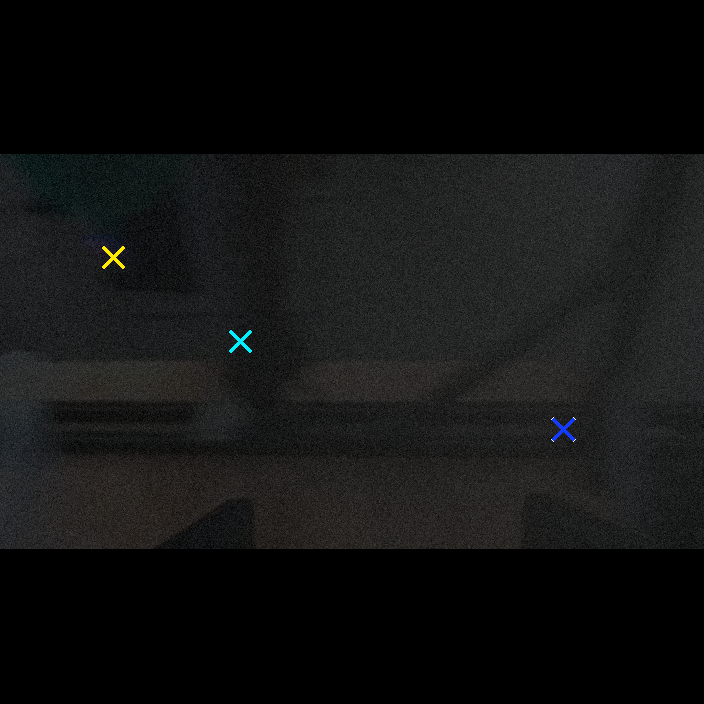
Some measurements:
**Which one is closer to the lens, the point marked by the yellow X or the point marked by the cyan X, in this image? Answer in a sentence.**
For the point marked by the yellow X versus the point marked by the cyan X, closer to the camera is the point marked by the cyan X.

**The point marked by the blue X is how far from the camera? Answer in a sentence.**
The point marked by the blue X sits 747 mm from the camera.

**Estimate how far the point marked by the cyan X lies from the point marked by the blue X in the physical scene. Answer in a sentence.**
The straight-line distance between the point marked by the blue X and the point marked by the cyan X is 373 mm.

